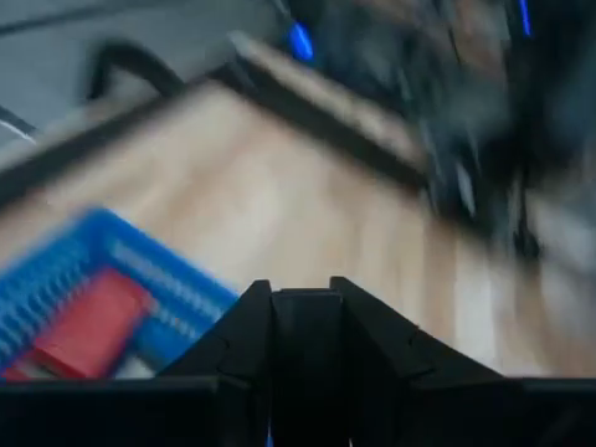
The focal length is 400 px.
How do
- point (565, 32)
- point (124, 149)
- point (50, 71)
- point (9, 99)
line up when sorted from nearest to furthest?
1. point (124, 149)
2. point (565, 32)
3. point (9, 99)
4. point (50, 71)

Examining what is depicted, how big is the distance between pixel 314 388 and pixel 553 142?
462 millimetres

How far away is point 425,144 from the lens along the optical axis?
631 millimetres

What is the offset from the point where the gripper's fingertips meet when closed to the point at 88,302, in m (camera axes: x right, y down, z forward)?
(-0.116, 0.023, 0.100)

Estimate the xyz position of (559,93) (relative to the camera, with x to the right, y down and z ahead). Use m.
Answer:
(0.266, -0.132, 0.429)

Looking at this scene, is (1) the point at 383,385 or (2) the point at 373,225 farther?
(2) the point at 373,225

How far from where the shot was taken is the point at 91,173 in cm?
31.3

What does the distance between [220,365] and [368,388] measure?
2.7 centimetres

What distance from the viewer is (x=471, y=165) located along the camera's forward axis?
1.636ft

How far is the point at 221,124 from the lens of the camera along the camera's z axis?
45.4 cm

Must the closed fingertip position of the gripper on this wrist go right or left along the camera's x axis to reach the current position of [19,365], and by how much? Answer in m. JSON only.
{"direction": "left", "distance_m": 0.139}

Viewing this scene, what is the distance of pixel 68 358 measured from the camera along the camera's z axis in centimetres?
18.0

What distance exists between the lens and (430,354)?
6.7 centimetres

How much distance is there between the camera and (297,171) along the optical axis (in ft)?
1.493

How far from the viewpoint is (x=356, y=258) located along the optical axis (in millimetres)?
394

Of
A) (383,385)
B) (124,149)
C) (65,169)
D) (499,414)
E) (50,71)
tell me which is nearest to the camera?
(499,414)

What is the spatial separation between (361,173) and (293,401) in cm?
45.7

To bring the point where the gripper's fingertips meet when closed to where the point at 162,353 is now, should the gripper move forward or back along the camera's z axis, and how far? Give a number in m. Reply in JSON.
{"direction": "forward", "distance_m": 0.125}

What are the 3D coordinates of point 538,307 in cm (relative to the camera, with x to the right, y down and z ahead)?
(24.6, 8.6, 43.0)

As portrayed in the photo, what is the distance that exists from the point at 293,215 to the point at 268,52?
348 millimetres

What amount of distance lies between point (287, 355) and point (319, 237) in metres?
0.313

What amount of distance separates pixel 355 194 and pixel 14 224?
0.343 m

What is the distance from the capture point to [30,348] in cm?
19.2

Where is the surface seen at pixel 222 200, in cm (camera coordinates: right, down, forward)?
(-6.9, -2.1, 36.5)

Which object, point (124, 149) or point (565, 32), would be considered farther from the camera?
point (565, 32)

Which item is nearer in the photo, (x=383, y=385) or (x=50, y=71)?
(x=383, y=385)

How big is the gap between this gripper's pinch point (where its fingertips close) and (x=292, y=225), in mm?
277
